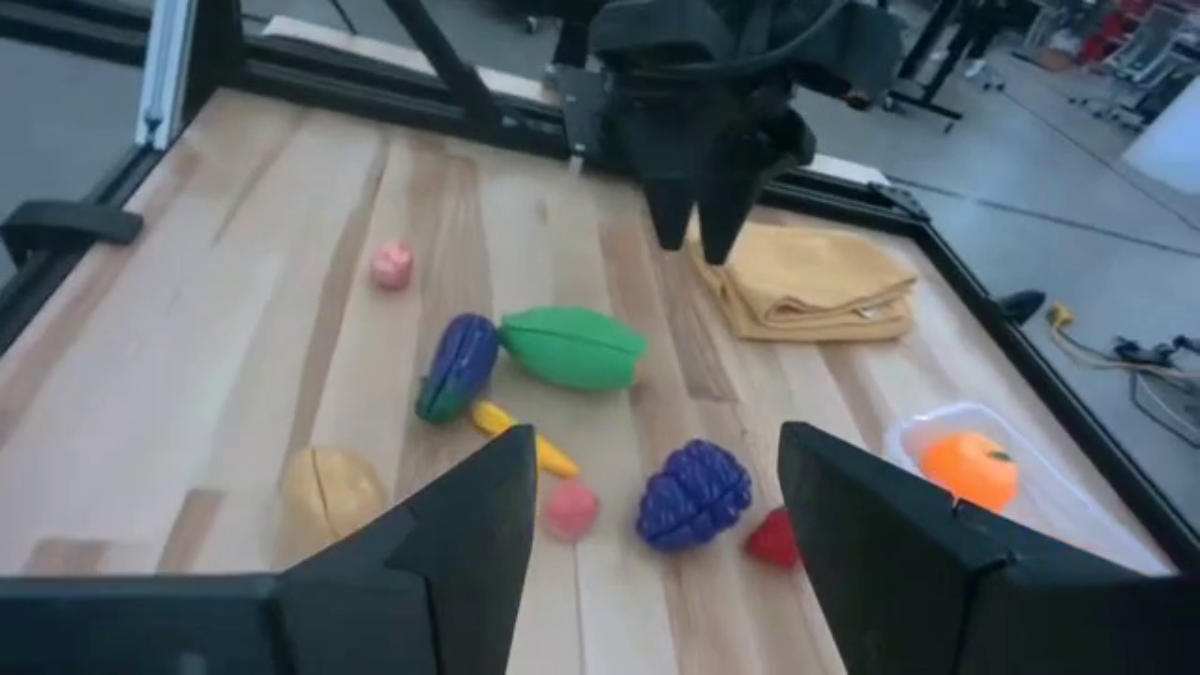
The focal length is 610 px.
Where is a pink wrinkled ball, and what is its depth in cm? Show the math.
Location: (394, 255)
Endpoints: (392, 242), (392, 289)
Apparent span = 289 − 242 = 47 px
Actual span ≈ 3.0 cm
Depth = focal length × actual span / apparent span = 610 × 3.0 / 47 = 38.9 cm
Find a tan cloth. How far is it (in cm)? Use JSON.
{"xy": [810, 287], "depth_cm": 49.7}
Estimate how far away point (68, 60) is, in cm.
47.5
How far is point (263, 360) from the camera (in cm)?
33.0
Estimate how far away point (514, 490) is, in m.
0.086
